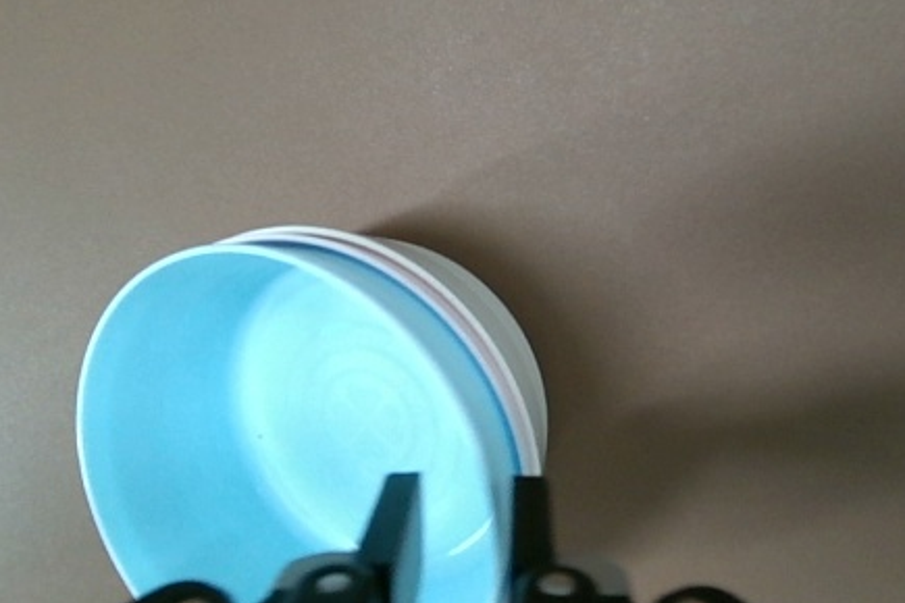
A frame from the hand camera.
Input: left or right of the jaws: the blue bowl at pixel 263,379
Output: Should be left.
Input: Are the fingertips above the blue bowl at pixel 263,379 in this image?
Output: No.
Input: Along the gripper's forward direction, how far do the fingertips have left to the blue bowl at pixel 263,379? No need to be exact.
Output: 7 cm in the pointing direction.
